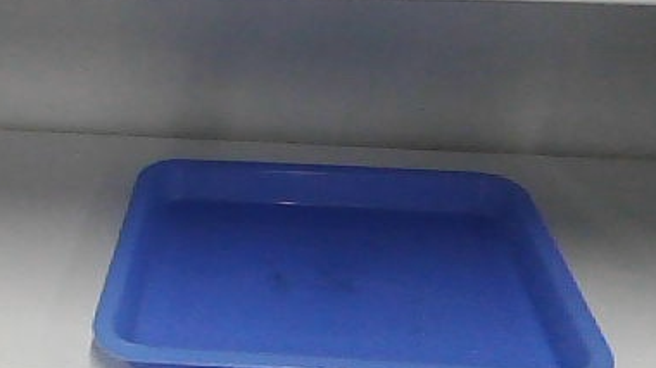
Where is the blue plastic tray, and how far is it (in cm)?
(377, 272), 66.1 cm
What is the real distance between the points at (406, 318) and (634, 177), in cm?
34.1
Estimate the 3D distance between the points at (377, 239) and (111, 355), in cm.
24.9
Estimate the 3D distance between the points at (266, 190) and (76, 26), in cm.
26.4
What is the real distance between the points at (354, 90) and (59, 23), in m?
0.304
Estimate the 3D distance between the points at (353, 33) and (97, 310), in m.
0.382
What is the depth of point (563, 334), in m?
0.581
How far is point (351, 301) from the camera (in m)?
0.627
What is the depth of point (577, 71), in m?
0.831
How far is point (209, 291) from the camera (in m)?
0.641
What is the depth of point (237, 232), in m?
0.712
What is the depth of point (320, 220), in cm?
73.0
